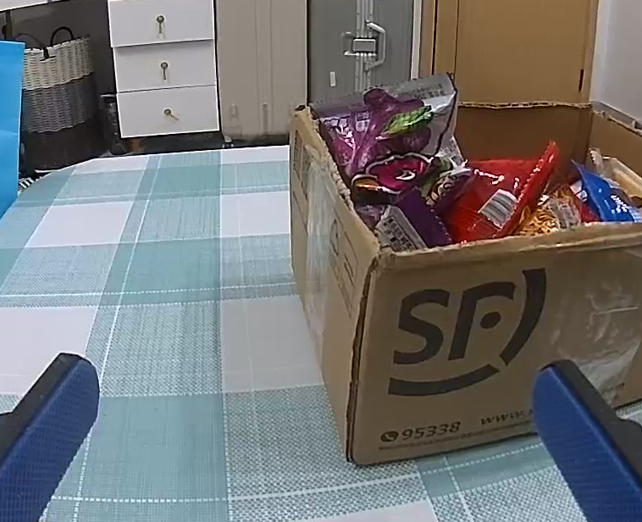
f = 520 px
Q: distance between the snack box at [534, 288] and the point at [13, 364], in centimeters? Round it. 32 cm
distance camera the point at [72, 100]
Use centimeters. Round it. 212 cm
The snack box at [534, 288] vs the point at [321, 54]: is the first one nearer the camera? Yes
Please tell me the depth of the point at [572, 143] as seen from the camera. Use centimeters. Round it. 39 cm
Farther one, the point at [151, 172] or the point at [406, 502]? The point at [151, 172]
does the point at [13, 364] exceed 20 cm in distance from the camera Yes
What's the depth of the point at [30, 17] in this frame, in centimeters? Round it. 207 cm
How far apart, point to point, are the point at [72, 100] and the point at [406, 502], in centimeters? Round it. 237 cm
